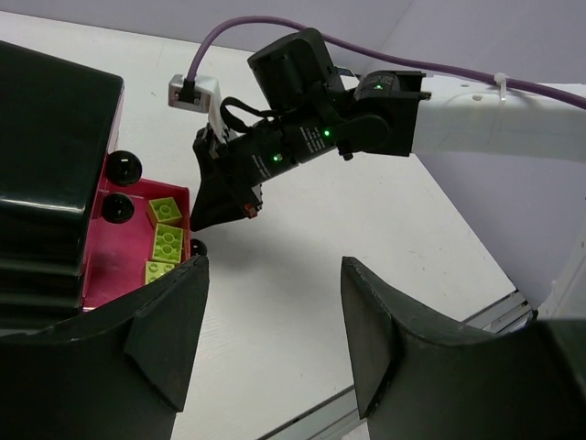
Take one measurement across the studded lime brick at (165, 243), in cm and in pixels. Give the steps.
Real span ~ 3.2 cm
Endpoints: (154, 242), (181, 245)
Span in the image = sqrt((181 - 154)**2 + (245 - 242)**2) = 27 px
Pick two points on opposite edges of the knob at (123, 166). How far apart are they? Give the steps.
Real span ~ 3.0 cm
Endpoints: (123, 150), (123, 186)
Span in the image = 186 - 150 = 36 px
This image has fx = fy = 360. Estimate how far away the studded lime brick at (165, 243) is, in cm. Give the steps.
Depth = focal length * real span / span in the image = 360 * 3.2 / 27 = 42.7 cm
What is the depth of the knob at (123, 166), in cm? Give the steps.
Depth = focal length * real span / span in the image = 360 * 3.0 / 36 = 30.0 cm
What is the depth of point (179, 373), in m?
0.112
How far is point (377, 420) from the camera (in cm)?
8.8
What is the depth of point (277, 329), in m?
0.450
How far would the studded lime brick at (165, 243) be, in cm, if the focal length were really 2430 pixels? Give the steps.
Depth = focal length * real span / span in the image = 2430 * 3.2 / 27 = 288.0 cm
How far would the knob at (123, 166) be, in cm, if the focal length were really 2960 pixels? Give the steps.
Depth = focal length * real span / span in the image = 2960 * 3.0 / 36 = 246.7 cm
